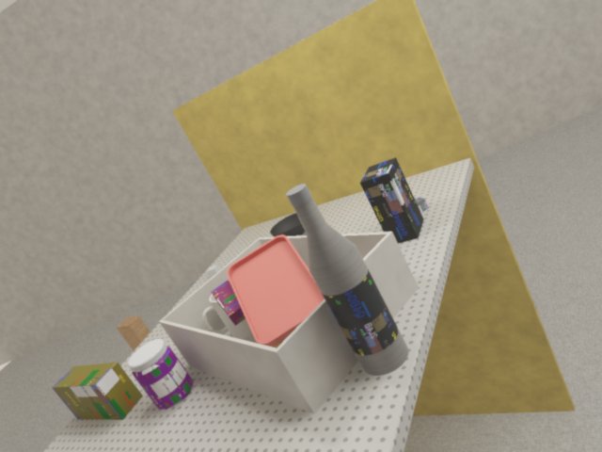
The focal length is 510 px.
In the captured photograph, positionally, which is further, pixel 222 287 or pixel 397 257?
pixel 222 287

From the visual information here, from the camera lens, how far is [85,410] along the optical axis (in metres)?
1.04

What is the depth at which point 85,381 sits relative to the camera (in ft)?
3.26

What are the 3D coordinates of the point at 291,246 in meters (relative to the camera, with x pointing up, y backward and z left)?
(-0.039, -0.966, 0.019)

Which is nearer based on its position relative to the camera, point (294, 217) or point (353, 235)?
point (353, 235)

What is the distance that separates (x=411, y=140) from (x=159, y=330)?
829 mm

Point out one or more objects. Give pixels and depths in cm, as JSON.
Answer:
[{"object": "bowl", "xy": [287, 225], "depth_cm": 147.2}, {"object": "tray", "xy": [274, 290], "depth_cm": 91.7}, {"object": "box", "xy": [98, 392], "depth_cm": 96.8}, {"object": "jar", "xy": [161, 374], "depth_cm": 91.6}]

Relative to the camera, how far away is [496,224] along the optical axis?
1.39 metres

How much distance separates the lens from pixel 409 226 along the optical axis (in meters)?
1.06

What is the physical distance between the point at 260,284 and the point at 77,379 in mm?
439

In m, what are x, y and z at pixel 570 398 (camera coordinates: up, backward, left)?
(-0.537, -1.601, -0.838)

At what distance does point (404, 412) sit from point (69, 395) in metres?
0.72

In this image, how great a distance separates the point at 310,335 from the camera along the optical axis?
0.74 metres

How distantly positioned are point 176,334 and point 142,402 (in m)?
0.16

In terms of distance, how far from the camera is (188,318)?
3.440 ft

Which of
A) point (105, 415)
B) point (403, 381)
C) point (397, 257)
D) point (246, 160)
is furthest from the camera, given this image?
point (246, 160)

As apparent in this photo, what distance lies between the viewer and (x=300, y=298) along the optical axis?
0.88m

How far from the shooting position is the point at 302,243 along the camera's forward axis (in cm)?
105.9
